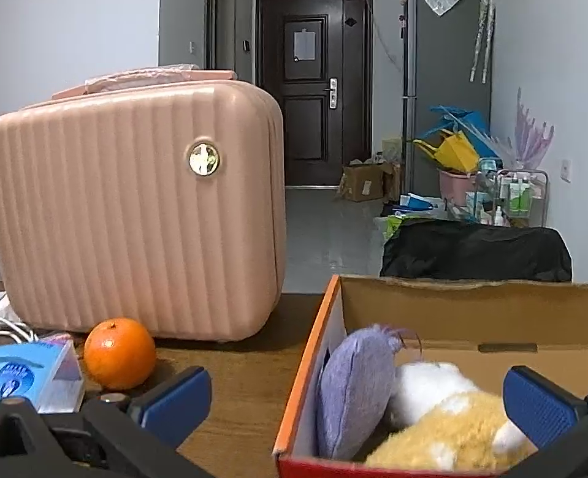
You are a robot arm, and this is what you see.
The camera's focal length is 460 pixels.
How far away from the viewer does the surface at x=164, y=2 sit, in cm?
236.0 cm

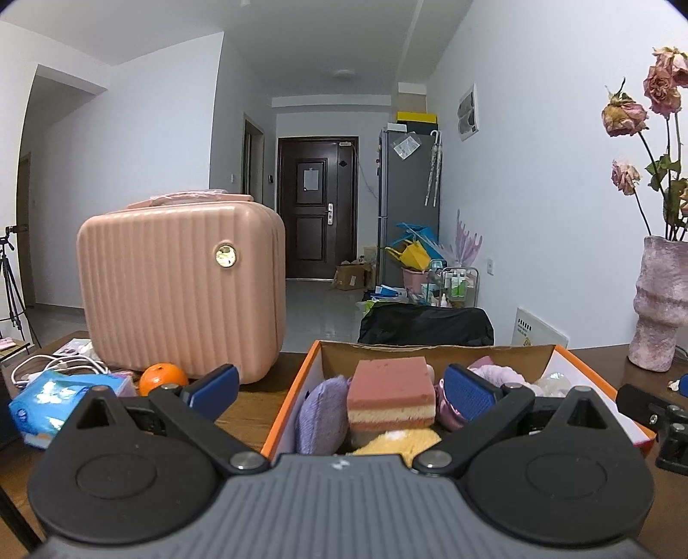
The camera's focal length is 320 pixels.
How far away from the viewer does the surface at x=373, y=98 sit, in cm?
384.0 cm

